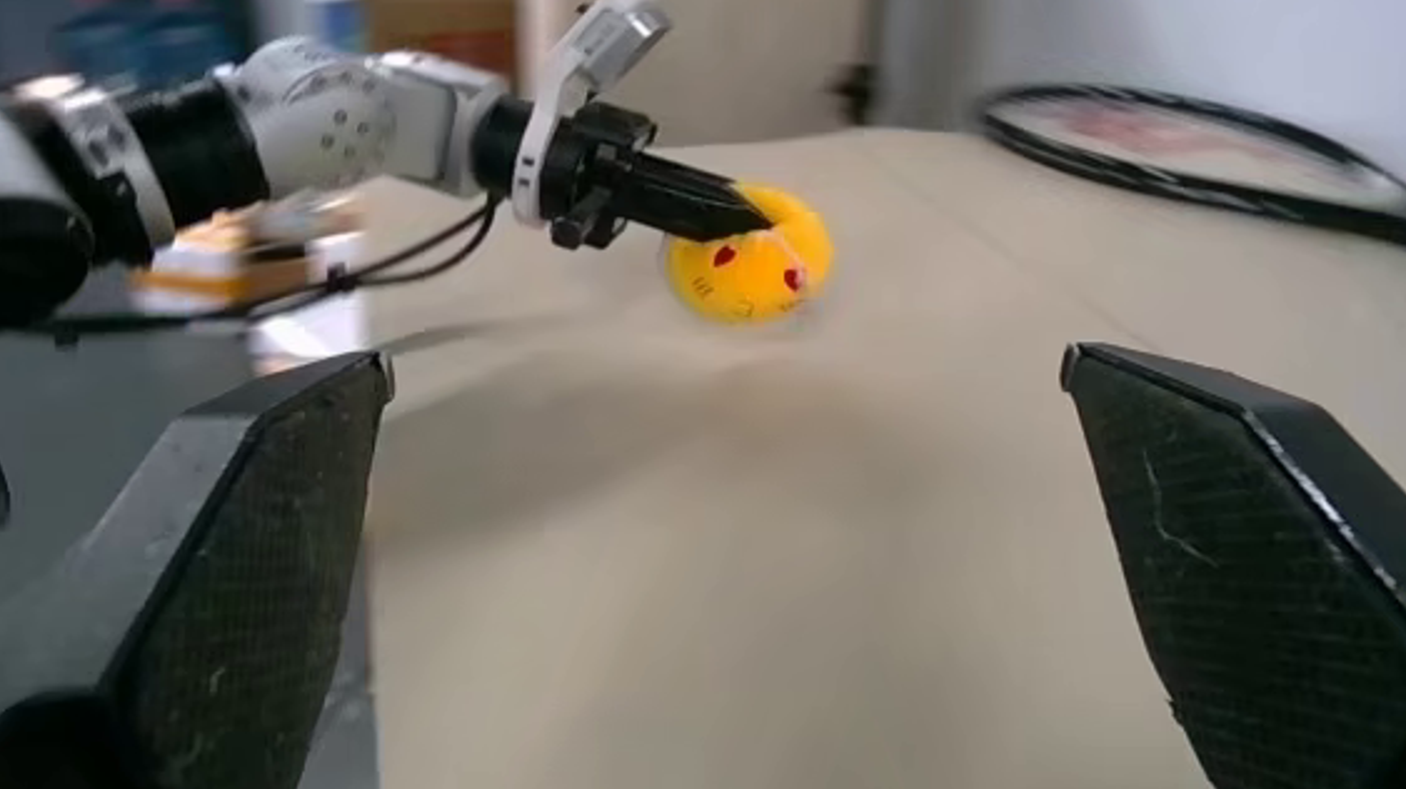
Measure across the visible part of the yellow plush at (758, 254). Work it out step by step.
True size: about 7.6 cm
Endpoints: (689, 306), (815, 212)
Size in the image = sqrt((815 - 689)^2 + (306 - 212)^2) = 157 px
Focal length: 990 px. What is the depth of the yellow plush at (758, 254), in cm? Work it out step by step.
Depth = focal length * true size / size in the image = 990 * 7.6 / 157 = 47.9 cm
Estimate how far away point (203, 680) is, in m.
0.06
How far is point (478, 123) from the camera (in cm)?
43.8
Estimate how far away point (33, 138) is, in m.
0.35
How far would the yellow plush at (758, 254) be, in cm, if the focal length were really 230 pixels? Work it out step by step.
Depth = focal length * true size / size in the image = 230 * 7.6 / 157 = 11.1 cm
